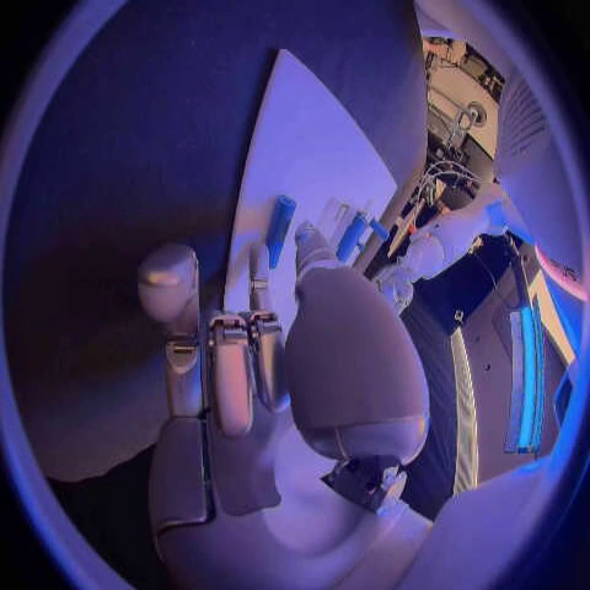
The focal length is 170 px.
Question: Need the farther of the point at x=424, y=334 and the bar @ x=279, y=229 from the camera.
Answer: the point at x=424, y=334

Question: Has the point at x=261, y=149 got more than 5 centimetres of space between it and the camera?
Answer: yes

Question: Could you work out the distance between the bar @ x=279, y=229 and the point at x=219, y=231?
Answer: ~4 centimetres

